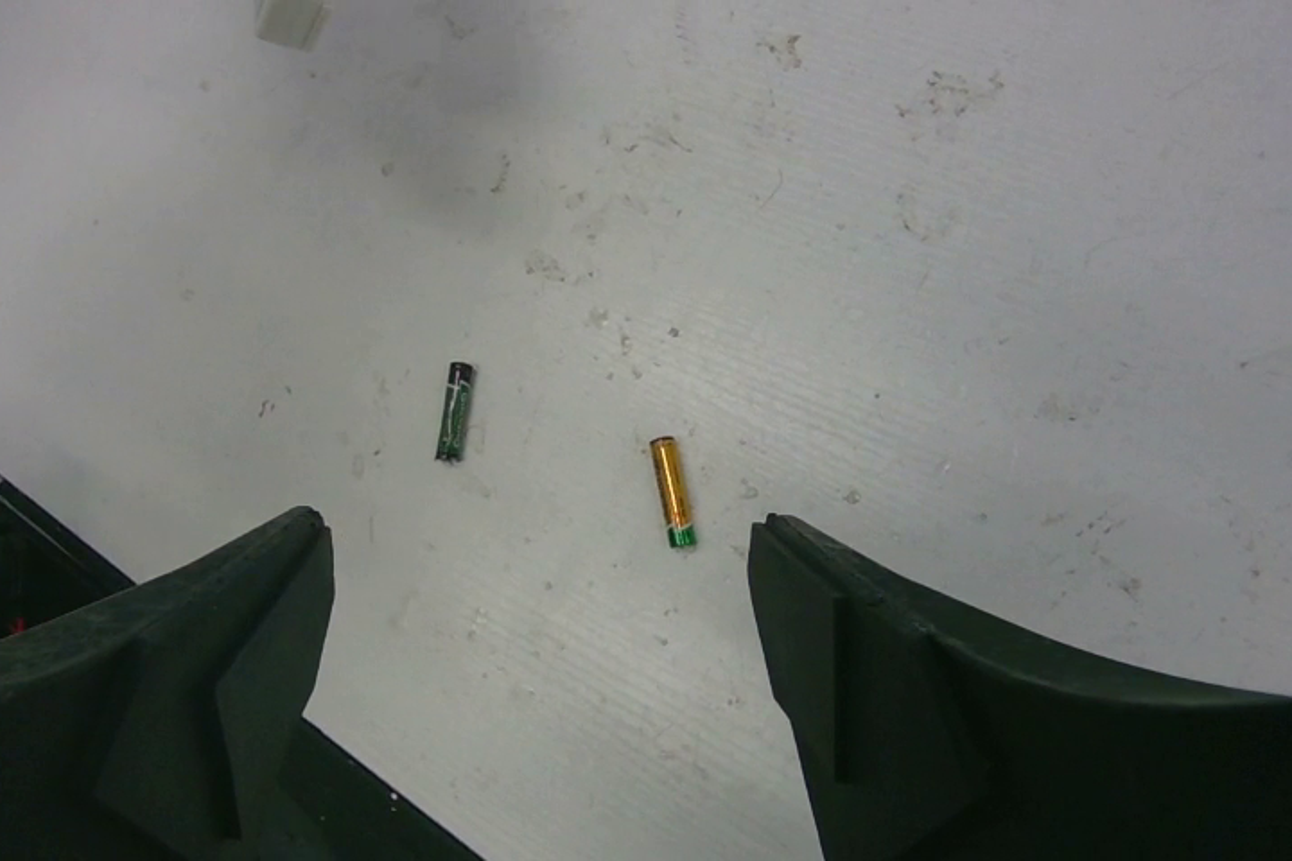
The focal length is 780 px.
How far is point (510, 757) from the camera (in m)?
0.311
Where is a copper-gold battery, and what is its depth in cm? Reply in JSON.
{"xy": [672, 492], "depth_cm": 30.0}
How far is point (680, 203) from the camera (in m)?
0.326
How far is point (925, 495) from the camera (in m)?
0.279
